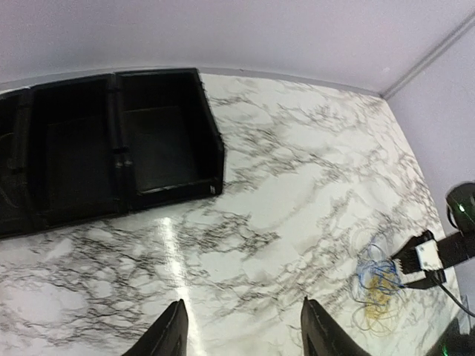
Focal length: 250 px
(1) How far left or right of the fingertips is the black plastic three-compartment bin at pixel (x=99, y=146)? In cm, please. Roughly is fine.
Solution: From here, 20 cm left.
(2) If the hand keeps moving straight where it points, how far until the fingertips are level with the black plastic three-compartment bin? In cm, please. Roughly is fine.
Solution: The black plastic three-compartment bin: 24 cm.
